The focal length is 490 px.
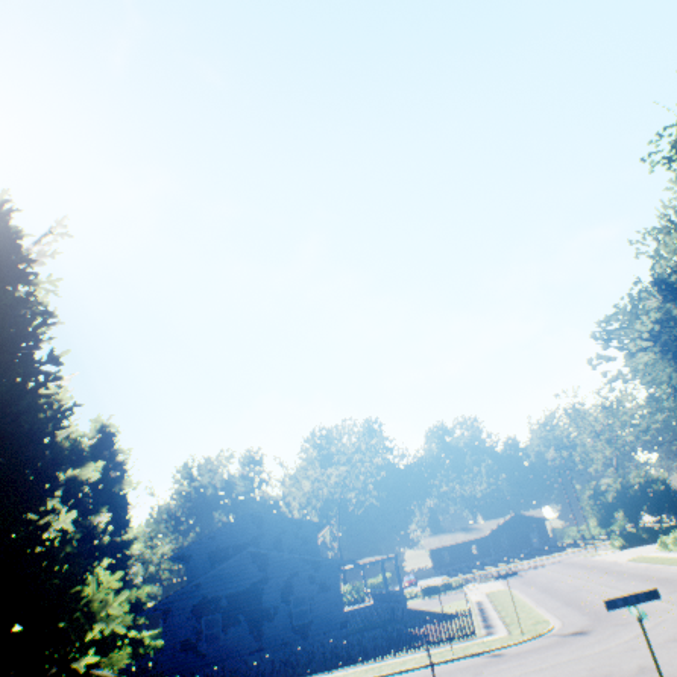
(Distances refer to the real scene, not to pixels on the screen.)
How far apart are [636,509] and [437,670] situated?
41.1 meters

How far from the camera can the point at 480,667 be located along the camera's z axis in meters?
16.6

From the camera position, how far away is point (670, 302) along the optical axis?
2322 cm

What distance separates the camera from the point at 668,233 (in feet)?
78.7

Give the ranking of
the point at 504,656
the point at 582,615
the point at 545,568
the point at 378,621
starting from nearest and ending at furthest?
1. the point at 504,656
2. the point at 582,615
3. the point at 378,621
4. the point at 545,568

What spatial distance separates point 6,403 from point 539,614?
950 inches

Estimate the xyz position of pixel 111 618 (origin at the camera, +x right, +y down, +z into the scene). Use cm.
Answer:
(-468, 593, 1072)

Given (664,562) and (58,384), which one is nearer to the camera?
(58,384)

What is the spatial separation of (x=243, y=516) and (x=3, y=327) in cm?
3098

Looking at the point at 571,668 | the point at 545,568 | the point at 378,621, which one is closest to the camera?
the point at 571,668

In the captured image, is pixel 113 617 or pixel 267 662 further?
pixel 267 662

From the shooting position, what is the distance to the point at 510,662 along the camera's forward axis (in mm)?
16141

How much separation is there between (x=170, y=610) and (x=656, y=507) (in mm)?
47116

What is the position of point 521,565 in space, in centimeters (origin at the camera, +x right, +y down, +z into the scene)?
(2336, 2867, 5858)

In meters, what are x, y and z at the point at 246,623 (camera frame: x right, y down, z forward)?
(-5.10, 16.60, 28.71)

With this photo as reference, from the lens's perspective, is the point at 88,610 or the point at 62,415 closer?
the point at 88,610

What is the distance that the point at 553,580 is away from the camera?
35.5m

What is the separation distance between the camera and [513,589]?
3521 cm

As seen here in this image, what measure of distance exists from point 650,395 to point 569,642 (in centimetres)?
2504

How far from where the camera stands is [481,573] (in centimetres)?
6100

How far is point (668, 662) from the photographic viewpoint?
472 inches

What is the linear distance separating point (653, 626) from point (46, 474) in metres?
19.4

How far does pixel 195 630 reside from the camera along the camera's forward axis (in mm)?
28337
